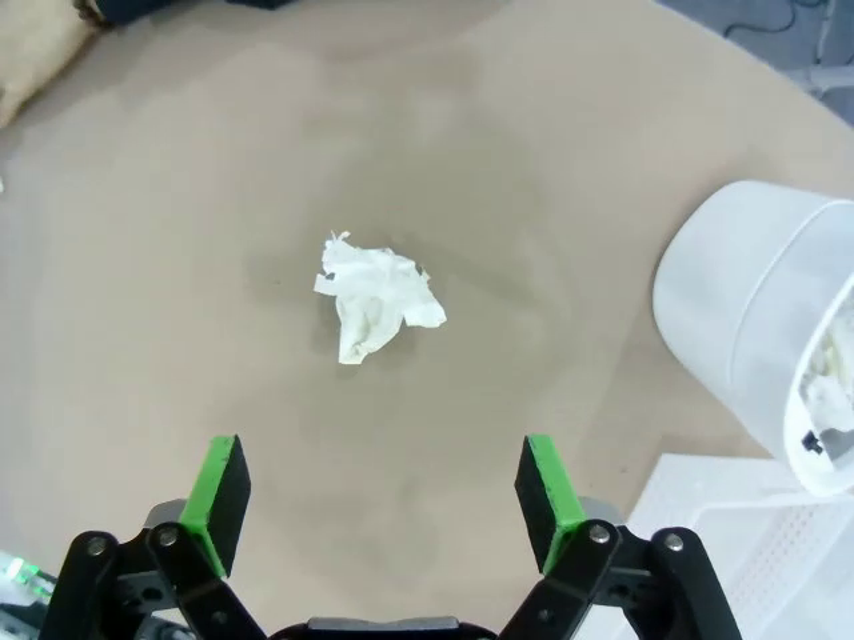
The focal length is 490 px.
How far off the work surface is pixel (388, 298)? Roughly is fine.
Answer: around 27 millimetres
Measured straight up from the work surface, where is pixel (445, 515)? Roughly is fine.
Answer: around 0 millimetres
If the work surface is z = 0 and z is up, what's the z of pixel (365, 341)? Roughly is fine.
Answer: around 21 millimetres
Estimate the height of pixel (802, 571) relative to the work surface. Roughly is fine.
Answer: around 71 millimetres
